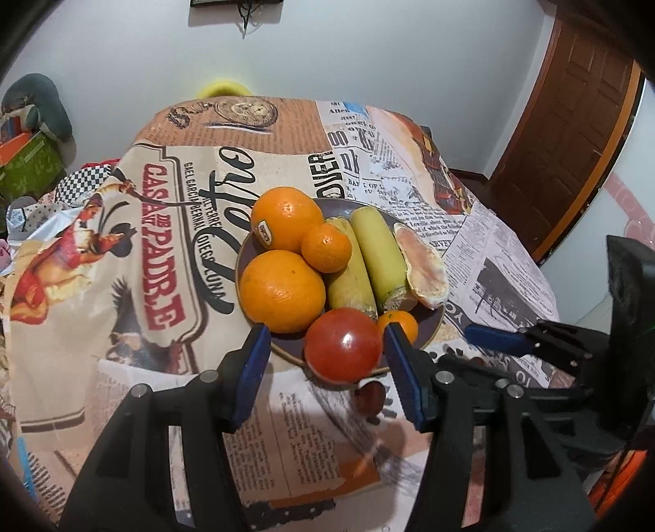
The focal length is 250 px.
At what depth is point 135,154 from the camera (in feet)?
0.836

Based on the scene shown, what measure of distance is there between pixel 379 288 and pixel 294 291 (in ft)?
0.257

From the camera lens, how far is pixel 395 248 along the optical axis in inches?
8.88

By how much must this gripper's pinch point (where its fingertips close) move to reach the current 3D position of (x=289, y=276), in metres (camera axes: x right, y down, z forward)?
(-0.025, -0.026, 0.036)

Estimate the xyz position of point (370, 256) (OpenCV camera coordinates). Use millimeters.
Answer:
(38, -7, 224)

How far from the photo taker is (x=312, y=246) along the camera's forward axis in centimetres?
17.5

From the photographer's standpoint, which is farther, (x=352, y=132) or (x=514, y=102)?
(x=514, y=102)

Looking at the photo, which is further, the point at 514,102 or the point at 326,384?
the point at 514,102

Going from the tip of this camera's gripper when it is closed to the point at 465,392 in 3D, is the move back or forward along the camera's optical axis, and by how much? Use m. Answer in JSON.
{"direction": "back", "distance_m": 0.067}

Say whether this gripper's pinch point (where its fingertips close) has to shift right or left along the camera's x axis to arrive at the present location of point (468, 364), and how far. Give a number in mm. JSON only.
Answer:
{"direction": "right", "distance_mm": 86}

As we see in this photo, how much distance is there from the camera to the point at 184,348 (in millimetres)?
163

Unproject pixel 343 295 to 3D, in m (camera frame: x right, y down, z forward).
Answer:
(0.011, 0.023, 0.184)

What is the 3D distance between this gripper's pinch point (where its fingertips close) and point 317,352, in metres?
0.018

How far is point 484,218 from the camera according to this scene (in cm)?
36.1

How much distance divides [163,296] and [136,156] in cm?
23.2

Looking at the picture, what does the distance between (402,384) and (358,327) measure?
0.062m

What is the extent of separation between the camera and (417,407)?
0.212ft

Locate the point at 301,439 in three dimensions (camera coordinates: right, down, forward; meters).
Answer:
(-0.018, 0.117, 0.137)

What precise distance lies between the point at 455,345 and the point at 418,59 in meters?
1.487

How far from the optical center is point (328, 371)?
0.446ft

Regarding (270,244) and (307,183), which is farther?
(307,183)

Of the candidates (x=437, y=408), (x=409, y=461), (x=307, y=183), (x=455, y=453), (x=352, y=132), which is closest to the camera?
(x=455, y=453)

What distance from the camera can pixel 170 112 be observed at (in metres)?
0.328

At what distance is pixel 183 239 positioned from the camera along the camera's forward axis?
22.9 cm

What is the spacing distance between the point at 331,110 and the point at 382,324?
48.4 cm

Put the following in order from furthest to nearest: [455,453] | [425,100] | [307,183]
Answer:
1. [425,100]
2. [307,183]
3. [455,453]

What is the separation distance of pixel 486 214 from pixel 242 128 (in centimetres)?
45.3
